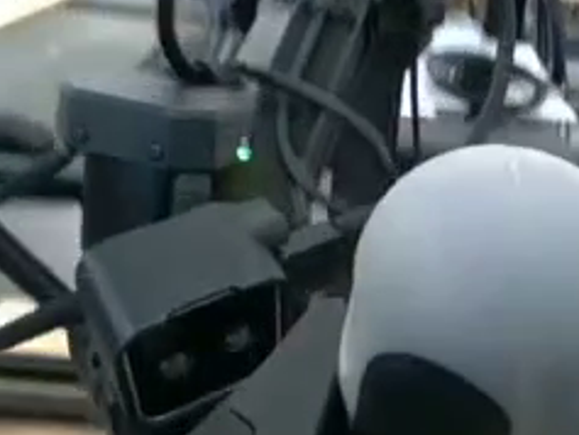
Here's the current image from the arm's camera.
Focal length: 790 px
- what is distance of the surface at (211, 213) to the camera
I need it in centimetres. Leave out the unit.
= 23.2
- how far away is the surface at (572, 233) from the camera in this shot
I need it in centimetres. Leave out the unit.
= 6.7
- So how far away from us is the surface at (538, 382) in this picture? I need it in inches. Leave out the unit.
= 2.6
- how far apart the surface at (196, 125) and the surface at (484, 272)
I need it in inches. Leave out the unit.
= 8.1
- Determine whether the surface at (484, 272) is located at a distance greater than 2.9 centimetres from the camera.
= yes
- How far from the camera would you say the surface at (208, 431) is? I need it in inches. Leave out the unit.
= 2.8
